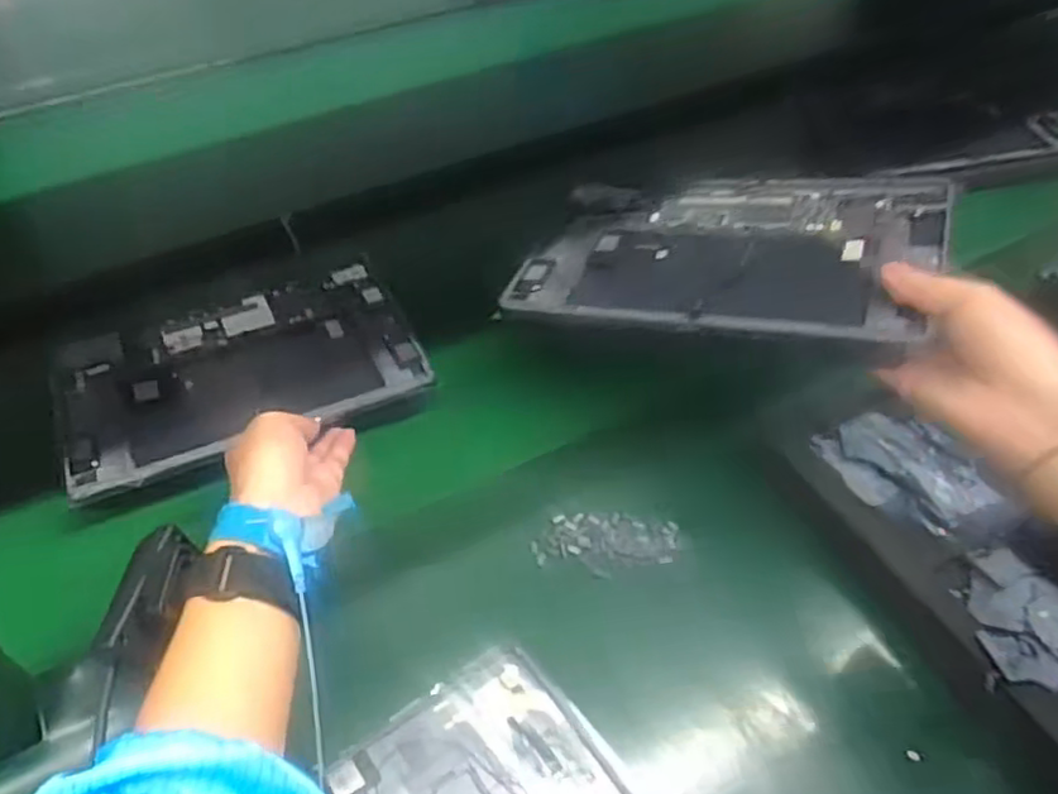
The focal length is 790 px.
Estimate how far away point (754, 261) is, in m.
0.518
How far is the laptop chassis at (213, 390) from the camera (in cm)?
58.1
